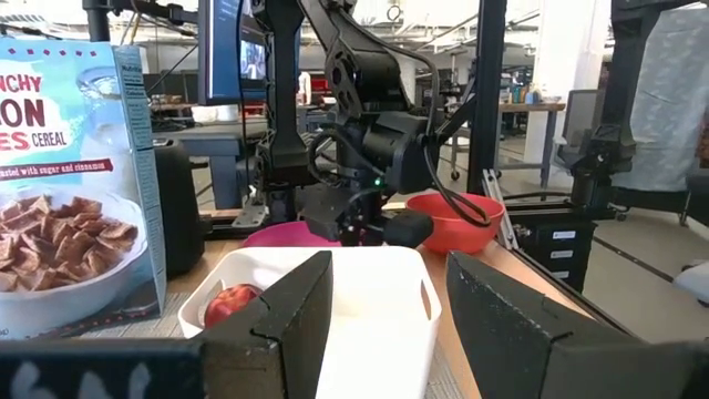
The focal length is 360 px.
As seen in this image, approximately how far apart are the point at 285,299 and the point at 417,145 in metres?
0.294

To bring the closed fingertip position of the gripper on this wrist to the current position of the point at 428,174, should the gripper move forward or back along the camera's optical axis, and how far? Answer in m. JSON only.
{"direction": "forward", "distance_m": 0.261}

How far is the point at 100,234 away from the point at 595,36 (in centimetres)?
410.6

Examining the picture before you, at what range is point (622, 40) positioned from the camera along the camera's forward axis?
58.0cm

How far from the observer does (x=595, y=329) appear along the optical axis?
61mm

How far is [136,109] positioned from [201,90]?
0.492 metres

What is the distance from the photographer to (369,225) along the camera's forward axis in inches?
16.68

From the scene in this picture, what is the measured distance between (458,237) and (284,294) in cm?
45.7

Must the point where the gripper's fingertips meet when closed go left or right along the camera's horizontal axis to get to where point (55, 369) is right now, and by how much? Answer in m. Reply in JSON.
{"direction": "left", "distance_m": 0.041}

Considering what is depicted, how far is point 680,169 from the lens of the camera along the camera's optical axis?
2.477 meters

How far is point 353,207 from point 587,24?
381.6 cm

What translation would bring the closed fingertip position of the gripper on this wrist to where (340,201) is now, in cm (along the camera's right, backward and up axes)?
(-2.9, -29.5, 2.1)

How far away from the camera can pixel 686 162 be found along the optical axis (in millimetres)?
2450

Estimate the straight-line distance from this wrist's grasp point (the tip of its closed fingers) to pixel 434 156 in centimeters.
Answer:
27.6

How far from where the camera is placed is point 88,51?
31.9 centimetres

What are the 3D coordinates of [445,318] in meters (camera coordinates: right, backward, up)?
(0.095, -0.385, -0.125)

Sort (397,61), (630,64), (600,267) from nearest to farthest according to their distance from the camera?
(397,61), (630,64), (600,267)

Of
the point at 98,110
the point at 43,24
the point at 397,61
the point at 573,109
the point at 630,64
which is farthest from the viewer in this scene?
the point at 43,24

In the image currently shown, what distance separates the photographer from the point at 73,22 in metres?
4.096

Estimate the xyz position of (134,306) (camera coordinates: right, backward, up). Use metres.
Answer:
(-0.238, -0.380, -0.111)

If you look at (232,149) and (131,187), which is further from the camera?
(232,149)

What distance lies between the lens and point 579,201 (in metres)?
0.700

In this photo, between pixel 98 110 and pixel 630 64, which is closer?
pixel 98 110

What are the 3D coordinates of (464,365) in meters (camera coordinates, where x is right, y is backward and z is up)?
(0.095, -0.317, -0.144)

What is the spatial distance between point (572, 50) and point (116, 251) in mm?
3970

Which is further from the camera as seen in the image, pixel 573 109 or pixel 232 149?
pixel 573 109

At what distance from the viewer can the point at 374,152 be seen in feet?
1.218
